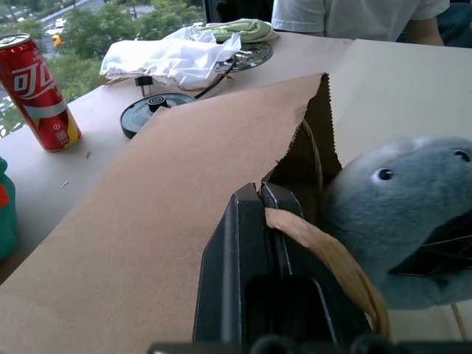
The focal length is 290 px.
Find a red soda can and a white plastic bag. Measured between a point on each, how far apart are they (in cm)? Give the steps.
Red soda can: at (37, 93), depth ~ 36.0 cm
White plastic bag: at (172, 54), depth ~ 51.0 cm
Difference in the image plane ~ 17.8 cm
Depth difference = 51.0 - 36.0 = 15.0 cm
Distance = sqrt(difference in the image plane**2 + depth difference**2) = sqrt(17.8**2 + 15.0**2) = 23.3 cm
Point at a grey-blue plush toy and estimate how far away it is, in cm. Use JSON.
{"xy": [398, 214], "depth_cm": 11.1}
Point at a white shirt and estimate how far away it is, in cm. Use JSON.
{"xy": [355, 14], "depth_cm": 74.8}
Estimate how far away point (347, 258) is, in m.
0.064
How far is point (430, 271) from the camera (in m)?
0.120
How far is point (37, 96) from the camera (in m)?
0.363
